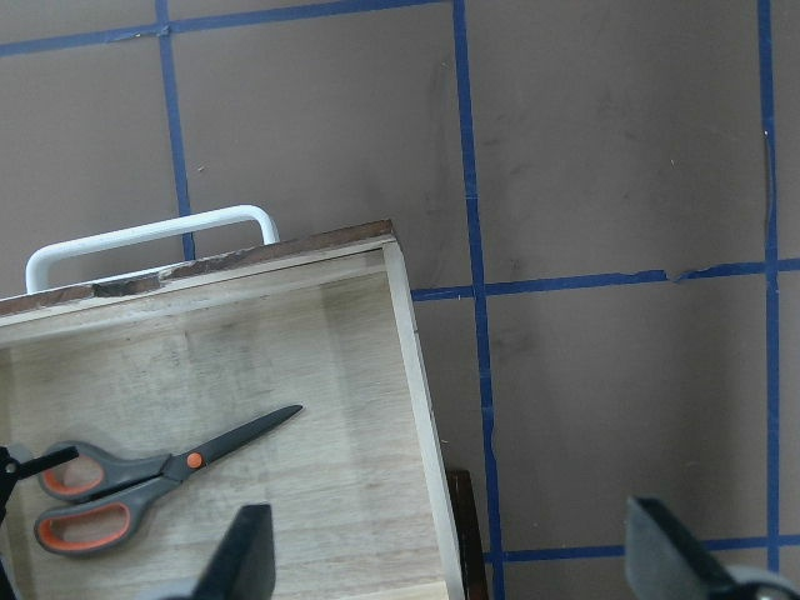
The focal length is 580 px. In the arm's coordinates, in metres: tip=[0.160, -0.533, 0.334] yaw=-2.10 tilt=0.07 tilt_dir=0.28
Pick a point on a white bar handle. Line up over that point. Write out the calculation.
White bar handle: at (38, 269)
Where the gripper would land: (441, 348)
Error right in the image ≈ -0.257 m
Error up in the image ≈ 0.073 m
Image right, in the arm's axes = (cos(yaw), sin(yaw)) = (cos(-2.10), sin(-2.10)) = (-0.505, -0.863)
Image up, in the arm's axes = (-sin(yaw), cos(yaw)) = (0.863, -0.505)
Move = error right · image right + error up · image up = -0.257 · (-0.505, -0.863) + 0.073 · (0.863, -0.505) = (0.193, 0.185) m
Target = tip + move = (0.160, -0.533) + (0.193, 0.185) = (0.353, -0.348) m
Distance to move = √(0.193² + 0.185²) = 0.267 m
Lined up before moving (within 0.02 m)? 0.267 ≥ 0.02, so no
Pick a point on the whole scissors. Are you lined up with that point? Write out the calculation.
Whole scissors: at (123, 488)
Where the gripper would land: (441, 348)
Error right in the image ≈ -0.214 m
Error up in the image ≈ -0.074 m
Image right, in the arm's axes = (cos(yaw), sin(yaw)) = (cos(-2.10), sin(-2.10)) = (-0.505, -0.863)
Image up, in the arm's axes = (-sin(yaw), cos(yaw)) = (0.863, -0.505)
Move = error right · image right + error up · image up = -0.214 · (-0.505, -0.863) + (-0.074) · (0.863, -0.505) = (0.044, 0.222) m
Target = tip + move = (0.160, -0.533) + (0.044, 0.222) = (0.204, -0.311) m
Distance to move = √(0.044² + 0.222²) = 0.226 m
Lined up (within 0.02 m)? 0.226 ≥ 0.02, so no
